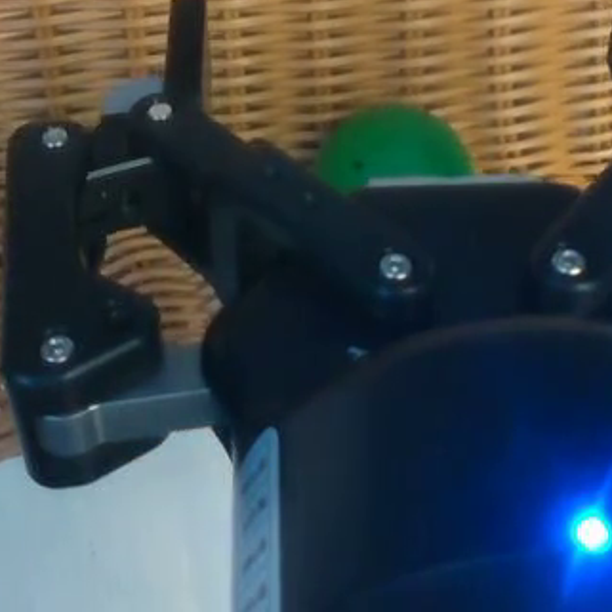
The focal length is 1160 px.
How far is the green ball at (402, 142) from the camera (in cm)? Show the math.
Real size ~ 3.8 cm
Edges: (318, 154), (456, 136)
Size in pixels = sqrt((456 - 318)**2 + (154 - 136)**2) = 139 px
Depth = focal length * real size / size in pixels = 1160 * 3.8 / 139 = 31.7 cm
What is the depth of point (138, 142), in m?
0.175
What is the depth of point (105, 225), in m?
0.175
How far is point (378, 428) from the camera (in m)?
0.114
